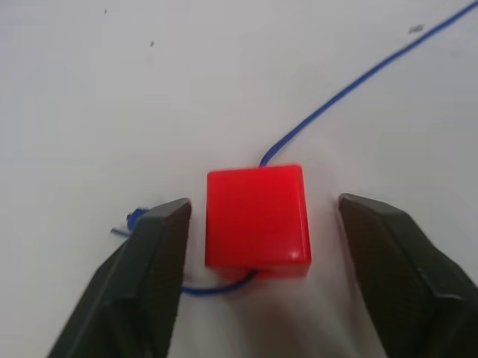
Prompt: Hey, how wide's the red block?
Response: Best guess: 0.031 m.

